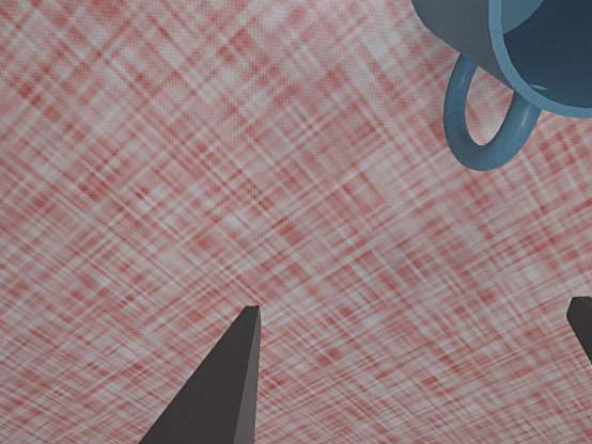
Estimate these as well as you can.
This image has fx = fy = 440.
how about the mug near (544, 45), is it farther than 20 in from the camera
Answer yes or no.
No
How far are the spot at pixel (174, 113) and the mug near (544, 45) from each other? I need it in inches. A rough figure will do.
7 in
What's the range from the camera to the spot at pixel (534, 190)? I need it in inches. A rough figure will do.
10 in
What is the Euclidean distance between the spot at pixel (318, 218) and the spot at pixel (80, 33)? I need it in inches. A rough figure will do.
6 in
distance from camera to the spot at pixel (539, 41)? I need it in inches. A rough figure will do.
7 in
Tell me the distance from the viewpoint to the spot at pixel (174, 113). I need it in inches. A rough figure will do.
10 in
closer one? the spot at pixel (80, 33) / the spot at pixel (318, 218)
The spot at pixel (80, 33)
